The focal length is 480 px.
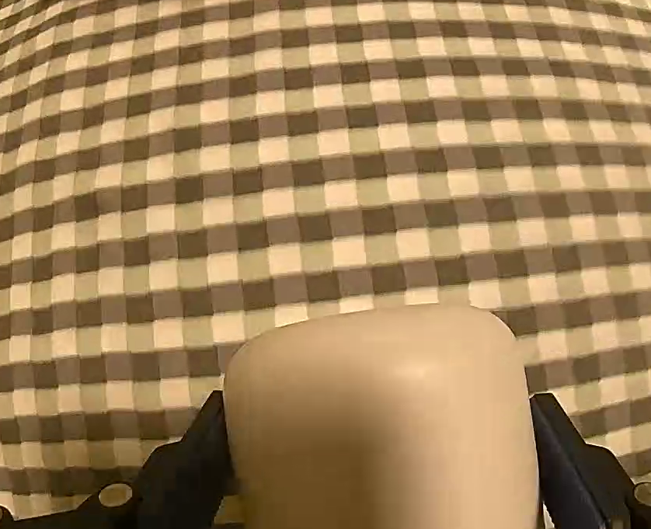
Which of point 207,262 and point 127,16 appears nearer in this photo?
point 207,262

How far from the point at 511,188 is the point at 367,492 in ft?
0.369

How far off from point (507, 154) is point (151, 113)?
0.128m

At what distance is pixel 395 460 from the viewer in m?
0.079

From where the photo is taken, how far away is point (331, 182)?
15.3 cm

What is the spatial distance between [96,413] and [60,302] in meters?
0.040

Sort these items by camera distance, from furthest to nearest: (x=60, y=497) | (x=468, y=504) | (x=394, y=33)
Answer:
(x=394, y=33) → (x=60, y=497) → (x=468, y=504)

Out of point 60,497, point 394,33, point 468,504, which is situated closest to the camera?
point 468,504

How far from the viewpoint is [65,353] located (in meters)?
0.145

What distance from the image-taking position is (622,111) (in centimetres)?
15.5

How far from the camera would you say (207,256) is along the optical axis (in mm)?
150

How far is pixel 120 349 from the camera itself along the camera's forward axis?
0.145 m

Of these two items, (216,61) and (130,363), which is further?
(216,61)

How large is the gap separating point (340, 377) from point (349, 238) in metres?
0.069

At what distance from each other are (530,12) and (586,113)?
0.167 ft

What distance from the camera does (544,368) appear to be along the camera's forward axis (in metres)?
0.138

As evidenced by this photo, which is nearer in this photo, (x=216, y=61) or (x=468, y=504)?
(x=468, y=504)

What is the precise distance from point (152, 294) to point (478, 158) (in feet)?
0.382

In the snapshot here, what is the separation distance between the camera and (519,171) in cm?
15.1

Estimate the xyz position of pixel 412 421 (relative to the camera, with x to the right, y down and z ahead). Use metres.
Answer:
(0.015, 0.028, 0.081)

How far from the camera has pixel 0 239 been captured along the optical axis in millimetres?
155

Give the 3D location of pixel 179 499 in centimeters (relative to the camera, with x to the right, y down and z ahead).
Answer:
(-2.9, 4.4, 8.0)

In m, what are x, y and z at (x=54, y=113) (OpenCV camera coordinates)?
(-0.111, -0.060, 0.164)
